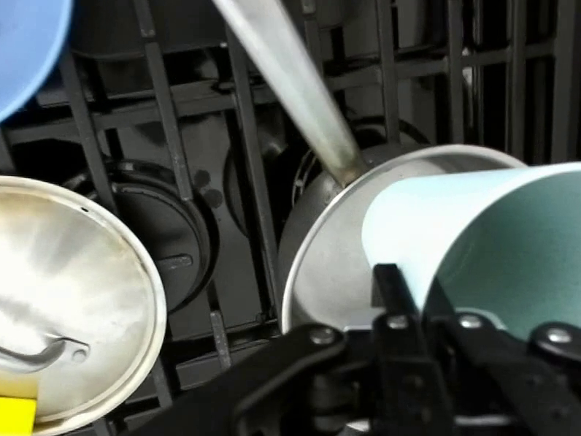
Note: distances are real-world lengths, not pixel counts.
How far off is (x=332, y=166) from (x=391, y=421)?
0.713ft

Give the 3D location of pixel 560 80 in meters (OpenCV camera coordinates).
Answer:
(0.210, -0.106, 0.413)

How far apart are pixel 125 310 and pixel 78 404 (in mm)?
84

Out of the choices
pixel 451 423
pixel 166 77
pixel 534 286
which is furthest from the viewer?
pixel 166 77

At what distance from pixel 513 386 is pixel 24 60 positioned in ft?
0.957

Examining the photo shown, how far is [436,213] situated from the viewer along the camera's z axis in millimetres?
168

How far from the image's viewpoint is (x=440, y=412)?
8.8 cm

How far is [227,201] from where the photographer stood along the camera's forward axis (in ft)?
1.285

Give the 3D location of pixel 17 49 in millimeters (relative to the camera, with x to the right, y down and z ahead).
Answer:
(-149, -92, 302)

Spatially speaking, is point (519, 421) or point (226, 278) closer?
point (519, 421)

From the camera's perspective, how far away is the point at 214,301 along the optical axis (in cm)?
41.5

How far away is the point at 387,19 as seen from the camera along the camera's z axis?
0.370m

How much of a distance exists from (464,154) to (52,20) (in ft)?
0.729

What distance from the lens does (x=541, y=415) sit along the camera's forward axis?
86 millimetres

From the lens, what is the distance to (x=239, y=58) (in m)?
0.349

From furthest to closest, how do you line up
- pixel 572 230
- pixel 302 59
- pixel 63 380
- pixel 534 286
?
1. pixel 63 380
2. pixel 302 59
3. pixel 534 286
4. pixel 572 230

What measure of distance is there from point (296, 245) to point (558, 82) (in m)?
0.252

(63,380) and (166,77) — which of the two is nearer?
(166,77)

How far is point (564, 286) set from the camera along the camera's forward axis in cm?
19.8

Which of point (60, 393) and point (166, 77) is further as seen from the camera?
point (60, 393)

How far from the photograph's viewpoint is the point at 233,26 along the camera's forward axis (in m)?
0.244

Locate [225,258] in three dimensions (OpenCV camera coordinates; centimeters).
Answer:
(-4.9, 3.1, 40.5)

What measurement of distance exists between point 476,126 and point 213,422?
1.219 ft
